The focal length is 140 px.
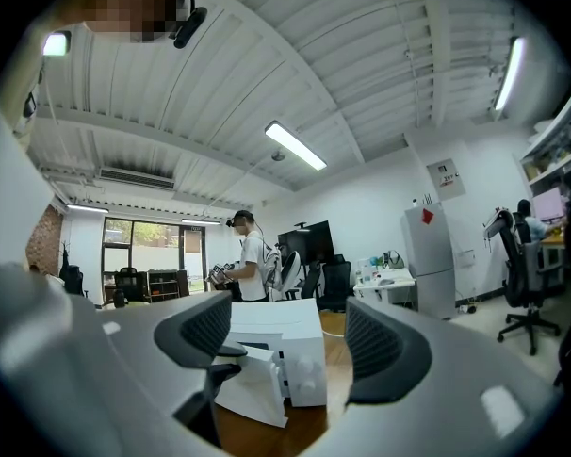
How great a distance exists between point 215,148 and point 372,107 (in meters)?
2.838

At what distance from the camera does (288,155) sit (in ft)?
8.769

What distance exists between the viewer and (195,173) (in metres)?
2.752

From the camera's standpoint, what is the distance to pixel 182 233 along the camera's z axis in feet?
13.463

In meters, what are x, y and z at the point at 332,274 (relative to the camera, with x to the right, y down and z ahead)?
(0.824, 0.828, 2.390)

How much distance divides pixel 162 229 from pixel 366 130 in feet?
19.662

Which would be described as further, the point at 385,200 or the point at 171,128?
the point at 385,200

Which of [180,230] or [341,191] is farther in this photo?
[180,230]

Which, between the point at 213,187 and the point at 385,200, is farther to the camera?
the point at 213,187

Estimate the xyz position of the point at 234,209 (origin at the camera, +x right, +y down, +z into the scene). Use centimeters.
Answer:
(-169.2, -61.0, 447.2)

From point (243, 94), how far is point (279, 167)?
1.744 metres

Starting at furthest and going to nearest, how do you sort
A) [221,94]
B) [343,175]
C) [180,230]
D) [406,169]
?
[180,230] > [343,175] > [406,169] > [221,94]

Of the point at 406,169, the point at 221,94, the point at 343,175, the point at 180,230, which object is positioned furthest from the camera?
the point at 180,230

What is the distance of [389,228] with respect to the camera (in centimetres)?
242.6

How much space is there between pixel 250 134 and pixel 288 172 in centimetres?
140.3

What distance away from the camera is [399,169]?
2.349m

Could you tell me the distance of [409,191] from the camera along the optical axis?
2.220m

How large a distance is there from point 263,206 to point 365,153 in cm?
326.0

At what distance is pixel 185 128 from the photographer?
166.8cm

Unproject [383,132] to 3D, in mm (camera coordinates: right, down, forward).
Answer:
(1919, -1869, 2075)

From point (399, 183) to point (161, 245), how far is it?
6.537 meters

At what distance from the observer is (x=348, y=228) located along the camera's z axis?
2939 millimetres

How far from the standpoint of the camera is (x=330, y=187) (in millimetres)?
3273
